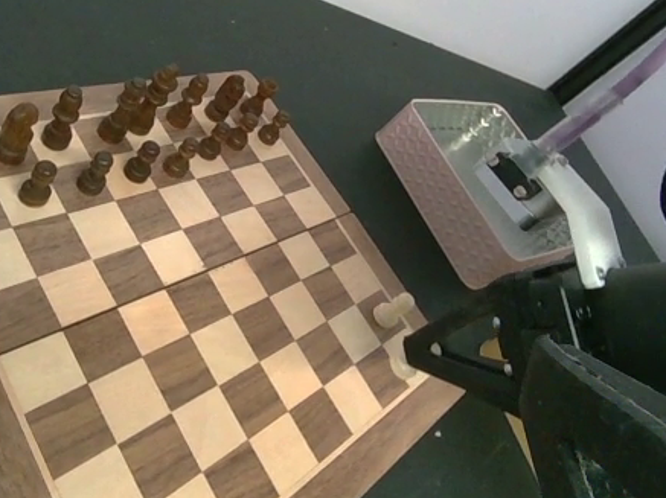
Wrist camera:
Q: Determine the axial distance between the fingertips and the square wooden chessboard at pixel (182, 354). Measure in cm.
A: 16.1 centimetres
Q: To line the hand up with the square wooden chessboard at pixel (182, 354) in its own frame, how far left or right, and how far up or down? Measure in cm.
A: 3.6 centimetres to the left, 14.5 centimetres down
